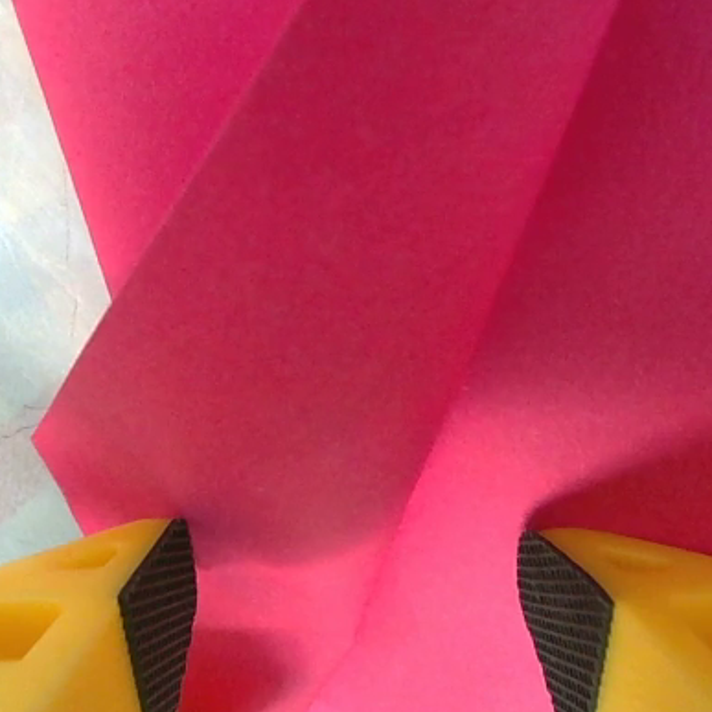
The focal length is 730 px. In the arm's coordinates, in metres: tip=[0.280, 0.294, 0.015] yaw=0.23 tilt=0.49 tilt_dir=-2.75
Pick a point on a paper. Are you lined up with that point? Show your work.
Paper: at (703, 363)
Going straight down, the gripper lands at: (381, 529)
Offset right in the picture ≈ 0.032 m
Offset up in the picture ≈ 0.036 m
Picture right, in the arm's axes = (cos(yaw), sin(yaw)) = (cos(0.23), sin(0.23)) = (0.974, 0.228)
Picture up, in the arm's axes = (-sin(yaw), cos(yaw)) = (-0.228, 0.974)
Move = offset right × picture right + offset up × picture up = 0.032 × (0.974, 0.228) + 0.036 × (-0.228, 0.974) = (0.023, 0.042) m
Target = tip + move = (0.280, 0.294) + (0.023, 0.042) = (0.303, 0.336) m
Distance to move = √(0.023² + 0.042²) = 0.048 m
Lined up (within 0.02 m)? 0.048 ≥ 0.02, so no
